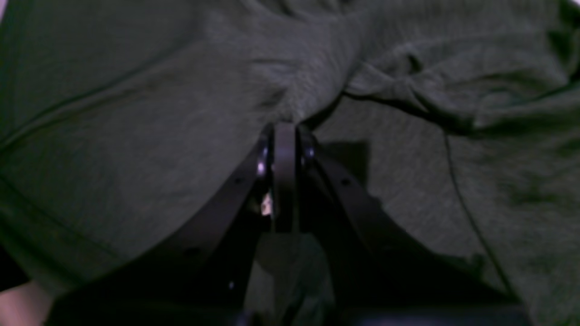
Give the pixel coordinates of the t-shirt. Don't guess: give "absent" if it isn't shown. -> column 136, row 113
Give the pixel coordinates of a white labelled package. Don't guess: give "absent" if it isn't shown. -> absent
Looking at this photo, what's the depth of point column 134, row 89? Roughly is fine. -> 20 centimetres
